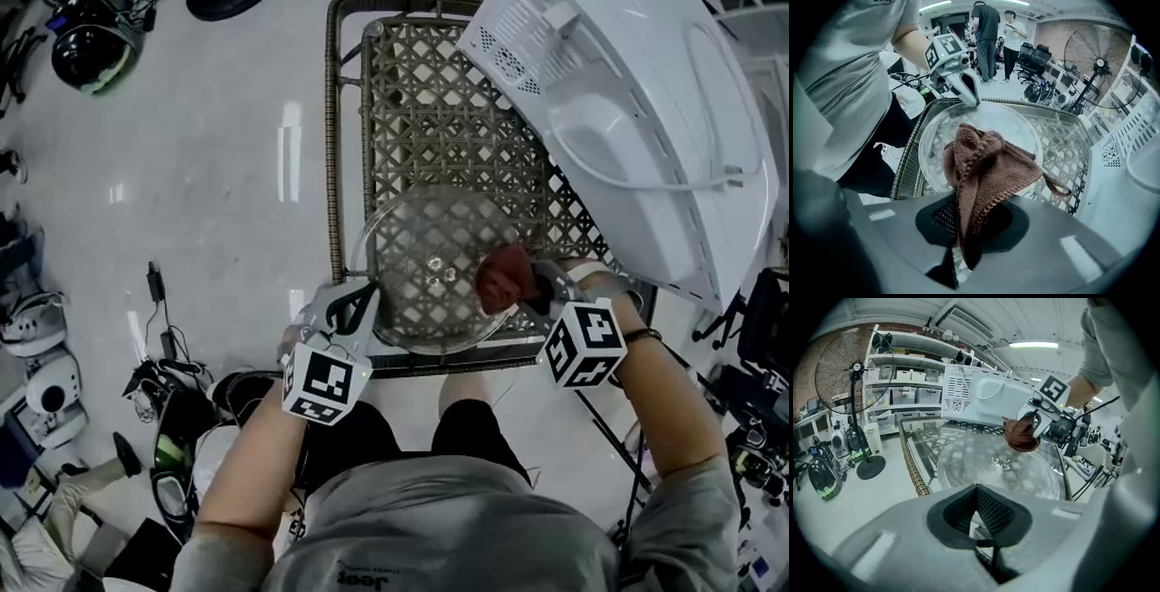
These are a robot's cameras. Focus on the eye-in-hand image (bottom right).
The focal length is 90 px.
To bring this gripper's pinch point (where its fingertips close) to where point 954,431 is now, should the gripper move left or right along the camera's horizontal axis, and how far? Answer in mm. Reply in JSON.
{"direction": "left", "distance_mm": 91}

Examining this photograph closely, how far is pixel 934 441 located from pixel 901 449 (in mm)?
1341

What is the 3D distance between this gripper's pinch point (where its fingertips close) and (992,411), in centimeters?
30.2

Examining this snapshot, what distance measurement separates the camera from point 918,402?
1.318 metres

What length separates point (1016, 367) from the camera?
2904 millimetres

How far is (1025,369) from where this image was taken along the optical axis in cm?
276.3

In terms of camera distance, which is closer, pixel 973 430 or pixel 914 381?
pixel 973 430

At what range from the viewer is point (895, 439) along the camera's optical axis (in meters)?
1.239

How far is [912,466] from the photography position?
0.405 ft

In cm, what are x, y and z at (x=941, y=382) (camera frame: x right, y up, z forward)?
(-64.7, 114.0, 136.8)

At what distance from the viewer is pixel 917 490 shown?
0.314 ft

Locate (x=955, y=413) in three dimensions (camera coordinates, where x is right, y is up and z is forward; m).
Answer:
(-0.088, 0.131, 0.373)

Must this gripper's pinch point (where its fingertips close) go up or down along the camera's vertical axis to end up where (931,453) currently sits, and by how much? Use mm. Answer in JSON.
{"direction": "up", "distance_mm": 29}

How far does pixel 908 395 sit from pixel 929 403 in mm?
400

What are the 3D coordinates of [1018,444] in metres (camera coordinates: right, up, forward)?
(0.110, -0.002, 0.207)

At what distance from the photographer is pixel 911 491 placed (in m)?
0.697

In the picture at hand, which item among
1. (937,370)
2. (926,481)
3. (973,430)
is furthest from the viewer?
(937,370)

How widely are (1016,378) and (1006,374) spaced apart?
46 millimetres

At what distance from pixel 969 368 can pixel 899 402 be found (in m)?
1.506

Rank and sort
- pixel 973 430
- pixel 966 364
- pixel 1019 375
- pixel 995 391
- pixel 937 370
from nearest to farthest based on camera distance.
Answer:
pixel 995 391, pixel 973 430, pixel 937 370, pixel 966 364, pixel 1019 375

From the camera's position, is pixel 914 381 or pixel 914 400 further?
pixel 914 400

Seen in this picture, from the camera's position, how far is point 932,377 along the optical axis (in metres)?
1.224

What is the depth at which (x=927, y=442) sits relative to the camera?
0.771 ft

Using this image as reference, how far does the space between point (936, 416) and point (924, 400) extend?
1325 millimetres

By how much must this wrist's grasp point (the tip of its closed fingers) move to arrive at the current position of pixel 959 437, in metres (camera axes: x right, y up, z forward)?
(-0.066, 0.075, 0.196)

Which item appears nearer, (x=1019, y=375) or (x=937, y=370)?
(x=937, y=370)

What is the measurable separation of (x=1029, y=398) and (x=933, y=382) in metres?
1.704
